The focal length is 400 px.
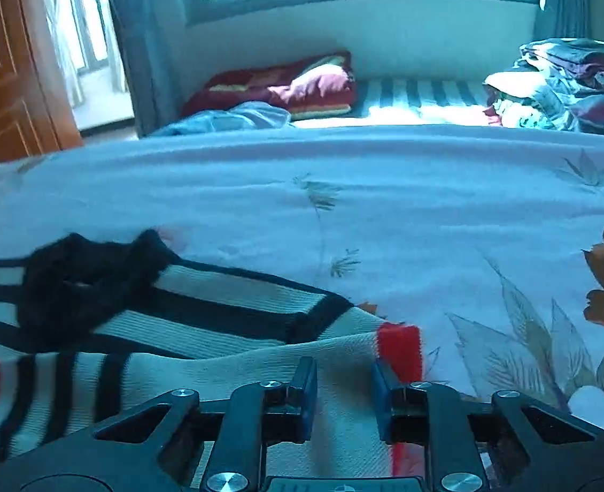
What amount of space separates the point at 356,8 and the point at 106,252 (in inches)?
63.96

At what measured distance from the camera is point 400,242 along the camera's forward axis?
0.251 metres

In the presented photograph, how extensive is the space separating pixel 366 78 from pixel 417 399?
1.747 metres

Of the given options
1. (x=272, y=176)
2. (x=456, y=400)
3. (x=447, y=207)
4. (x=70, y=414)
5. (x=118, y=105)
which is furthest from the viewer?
(x=118, y=105)

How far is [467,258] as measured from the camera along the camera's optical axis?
229mm

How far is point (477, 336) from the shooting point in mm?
184

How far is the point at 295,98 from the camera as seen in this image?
1.276m

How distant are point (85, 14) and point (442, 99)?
12.850 ft

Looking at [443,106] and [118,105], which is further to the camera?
[118,105]

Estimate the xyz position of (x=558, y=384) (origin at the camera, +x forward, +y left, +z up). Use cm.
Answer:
(15.1, -11.9, -6.4)

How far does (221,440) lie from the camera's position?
0.227 feet

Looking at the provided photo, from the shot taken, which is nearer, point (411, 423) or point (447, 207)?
point (411, 423)

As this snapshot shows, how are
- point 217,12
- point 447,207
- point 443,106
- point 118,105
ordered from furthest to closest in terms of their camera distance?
point 118,105 > point 217,12 > point 443,106 > point 447,207

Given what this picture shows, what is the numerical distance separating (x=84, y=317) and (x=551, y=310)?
0.947 ft

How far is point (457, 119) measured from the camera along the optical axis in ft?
3.788

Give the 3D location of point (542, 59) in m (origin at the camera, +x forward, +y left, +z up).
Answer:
(0.866, -0.643, 0.532)

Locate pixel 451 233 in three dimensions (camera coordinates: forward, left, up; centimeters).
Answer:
(24.9, -9.8, 0.9)

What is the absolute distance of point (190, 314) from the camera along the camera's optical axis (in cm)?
22.6

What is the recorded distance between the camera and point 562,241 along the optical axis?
0.733ft

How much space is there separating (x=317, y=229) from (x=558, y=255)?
163 mm

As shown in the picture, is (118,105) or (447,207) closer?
(447,207)

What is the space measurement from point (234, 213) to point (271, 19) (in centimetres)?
162.2

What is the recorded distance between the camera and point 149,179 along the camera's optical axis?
0.393m
